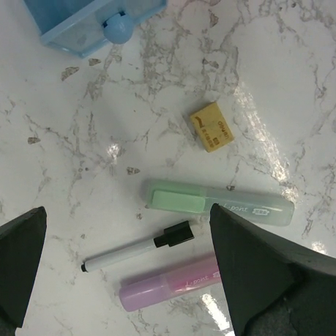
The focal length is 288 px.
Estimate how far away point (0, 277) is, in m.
0.10
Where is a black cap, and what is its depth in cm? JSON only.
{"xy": [178, 233], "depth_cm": 24.1}
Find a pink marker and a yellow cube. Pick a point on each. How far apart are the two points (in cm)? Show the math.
Pink marker: pixel (174, 282), depth ≈ 24.9 cm
Yellow cube: pixel (213, 126), depth ≈ 21.3 cm
Offset in the image plane ≈ 13.1 cm
Depth offset = 24.9 − 21.3 = 3.6 cm
Distance = √(offset in the image plane² + depth offset²) = √(13.1² + 3.6²) = 13.6 cm
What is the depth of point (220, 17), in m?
0.20
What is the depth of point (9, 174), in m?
0.24
